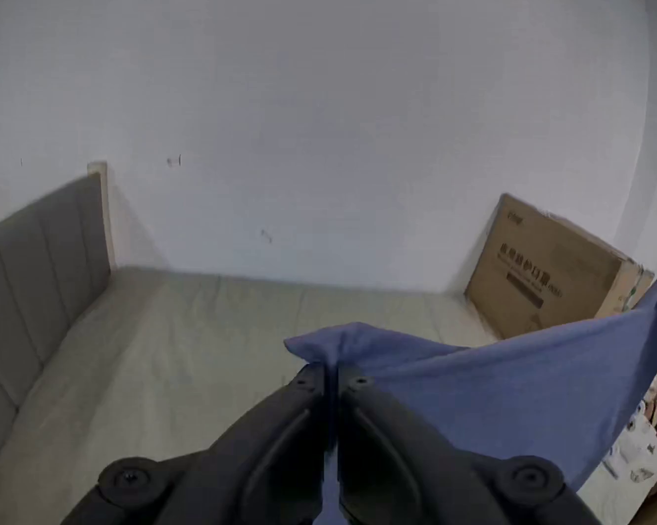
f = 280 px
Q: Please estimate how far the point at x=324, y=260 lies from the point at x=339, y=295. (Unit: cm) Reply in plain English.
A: A string stretched from the point at x=324, y=260 to the point at x=339, y=295 would measure 14.6 centimetres.
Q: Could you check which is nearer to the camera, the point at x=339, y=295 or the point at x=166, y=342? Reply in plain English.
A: Weighing the point at x=339, y=295 against the point at x=166, y=342 for camera distance, the nearer is the point at x=166, y=342.
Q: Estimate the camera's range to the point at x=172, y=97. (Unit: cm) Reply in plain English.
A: From the viewpoint of this photo, the point at x=172, y=97 is 69.7 centimetres away.
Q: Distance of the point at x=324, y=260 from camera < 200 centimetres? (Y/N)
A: Y
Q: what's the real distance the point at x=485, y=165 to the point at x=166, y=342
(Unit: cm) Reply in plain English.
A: distance from the point at x=485, y=165 to the point at x=166, y=342 is roughly 127.4 centimetres
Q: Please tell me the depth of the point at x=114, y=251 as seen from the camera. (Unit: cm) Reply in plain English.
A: The distance from the camera to the point at x=114, y=251 comes out to 89.7 centimetres.
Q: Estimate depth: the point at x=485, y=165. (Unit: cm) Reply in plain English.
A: Looking through the camera, the point at x=485, y=165 is about 98.2 centimetres away.
